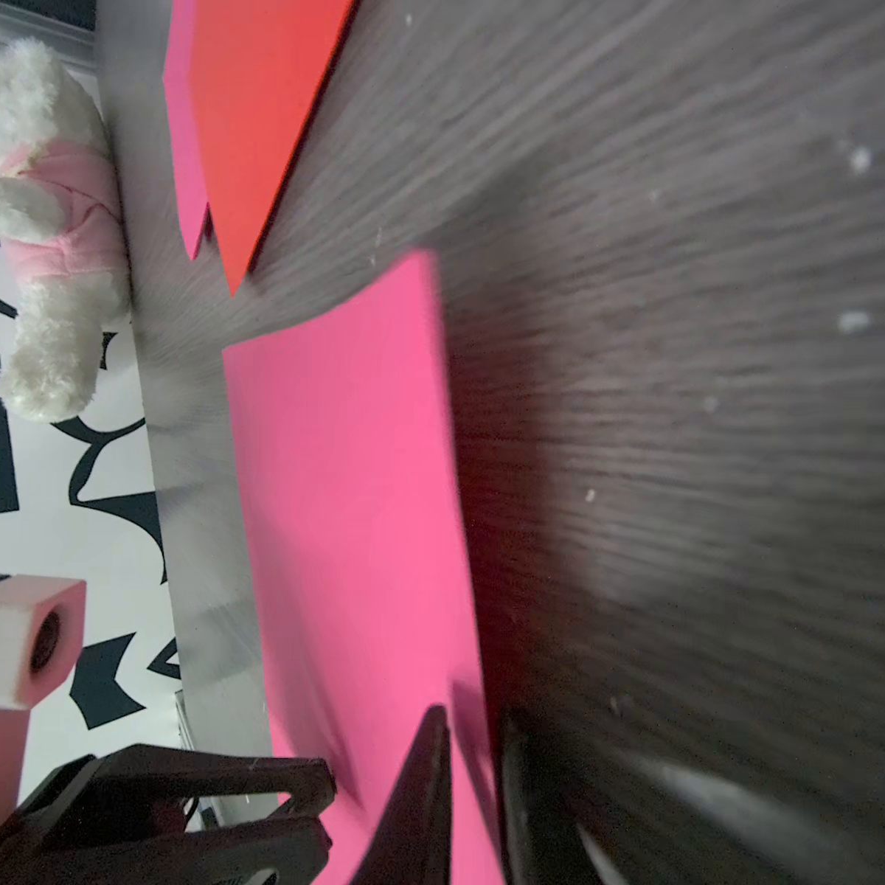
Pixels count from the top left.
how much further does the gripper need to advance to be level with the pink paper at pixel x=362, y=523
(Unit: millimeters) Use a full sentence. For the fingertips to be even with the pink paper at pixel x=362, y=523, the arm must advance 44 mm.
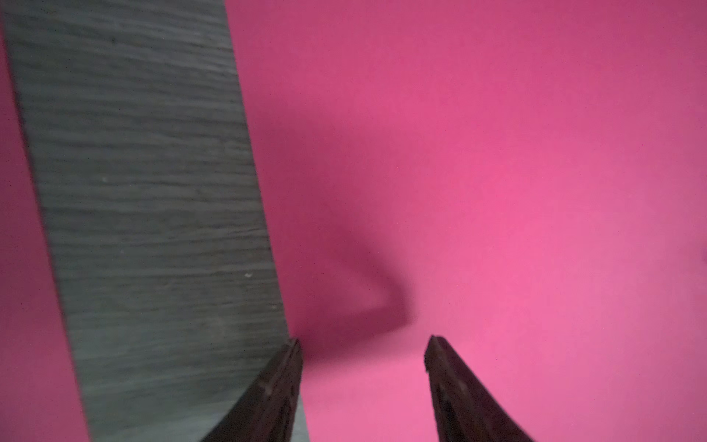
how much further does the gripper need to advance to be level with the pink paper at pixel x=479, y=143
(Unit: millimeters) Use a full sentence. For the fingertips to be even with the pink paper at pixel x=479, y=143, the arm must advance 39 mm.
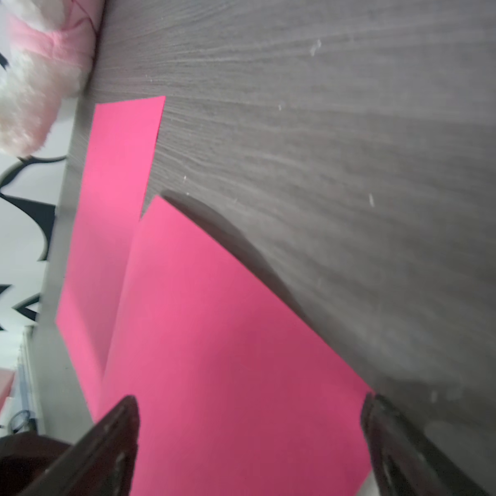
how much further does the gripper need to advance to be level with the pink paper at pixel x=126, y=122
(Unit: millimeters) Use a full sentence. For the fingertips to be even with the pink paper at pixel x=126, y=122, the arm must advance 243 mm.
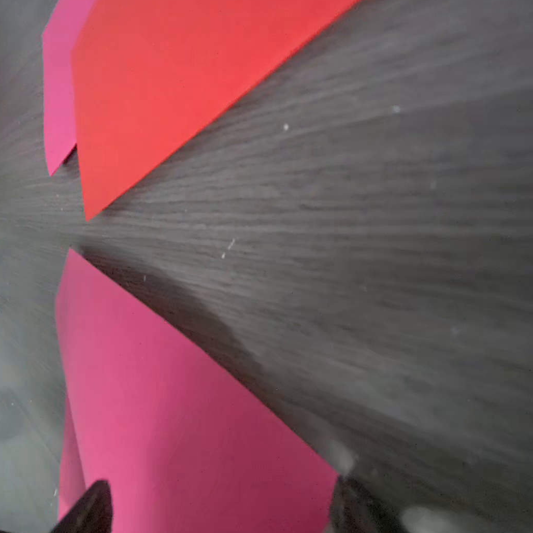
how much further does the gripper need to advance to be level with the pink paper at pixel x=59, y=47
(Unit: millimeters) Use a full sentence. For the fingertips to be even with the pink paper at pixel x=59, y=47, the arm must advance 204 mm.
